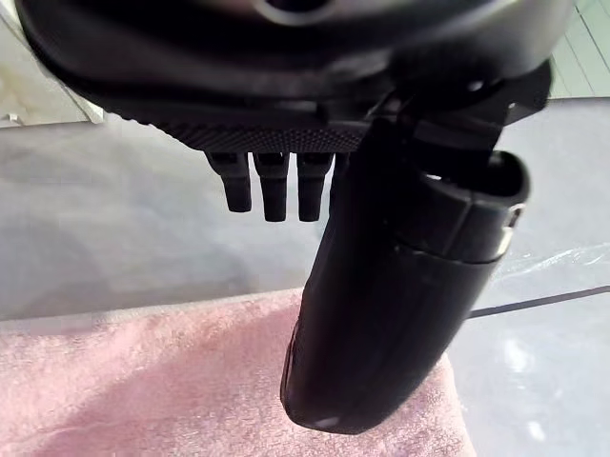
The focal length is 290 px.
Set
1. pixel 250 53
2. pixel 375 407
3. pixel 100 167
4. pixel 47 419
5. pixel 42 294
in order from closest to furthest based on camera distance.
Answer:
pixel 250 53, pixel 375 407, pixel 47 419, pixel 42 294, pixel 100 167

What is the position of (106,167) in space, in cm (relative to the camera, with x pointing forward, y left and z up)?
(23.6, 17.4, 5.9)

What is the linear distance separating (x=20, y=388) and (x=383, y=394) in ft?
0.716

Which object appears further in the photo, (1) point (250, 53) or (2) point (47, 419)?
(2) point (47, 419)

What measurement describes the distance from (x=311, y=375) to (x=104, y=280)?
0.201 meters

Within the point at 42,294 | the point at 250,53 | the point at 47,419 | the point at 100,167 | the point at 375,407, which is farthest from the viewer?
the point at 100,167

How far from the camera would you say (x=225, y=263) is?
21.6 cm

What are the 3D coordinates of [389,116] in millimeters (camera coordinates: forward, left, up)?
(52, -13, 22)

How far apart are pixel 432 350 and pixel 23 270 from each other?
0.892 ft

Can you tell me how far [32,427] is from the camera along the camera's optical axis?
157mm

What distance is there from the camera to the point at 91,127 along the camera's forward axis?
24.8 cm

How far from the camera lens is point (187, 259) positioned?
21.4 cm

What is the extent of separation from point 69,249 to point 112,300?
5.6cm

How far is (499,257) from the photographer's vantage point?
50mm

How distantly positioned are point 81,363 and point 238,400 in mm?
97

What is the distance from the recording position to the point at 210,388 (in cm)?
16.9

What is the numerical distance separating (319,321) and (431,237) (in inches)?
1.27

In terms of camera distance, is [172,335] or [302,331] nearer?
[302,331]

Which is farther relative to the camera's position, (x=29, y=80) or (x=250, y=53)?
(x=29, y=80)

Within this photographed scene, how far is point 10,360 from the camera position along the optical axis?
168mm

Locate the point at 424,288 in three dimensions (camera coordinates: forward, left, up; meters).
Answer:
(0.051, -0.018, -0.008)

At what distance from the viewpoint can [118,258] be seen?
0.696 ft

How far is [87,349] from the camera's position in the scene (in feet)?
0.572
